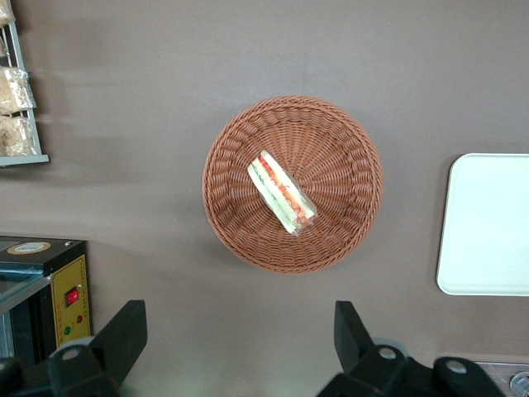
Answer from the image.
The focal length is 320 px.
The round reddish-brown basket at pixel <339, 149> width in m? Roughly is fine. Answer in JSON. Answer: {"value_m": 0.29}
what is distance of the cream tray at pixel <488, 224> to the camera
Use m. Roughly is fine. Answer in JSON. Answer: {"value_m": 0.58}
will need to grip the sandwich at pixel <281, 193>, how wide is it
Use m. Roughly is fine. Answer in JSON. Answer: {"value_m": 0.05}
What is the direct line distance between the cream tray at pixel <488, 224> and the round reddish-brown basket at pixel <339, 149> in m? Roughly is fine. Answer in JSON. Answer: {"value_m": 0.31}
Looking at this photo, what's the depth of the round reddish-brown basket at pixel <339, 149> in m? Roughly is fine. Answer in JSON. Answer: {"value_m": 0.55}
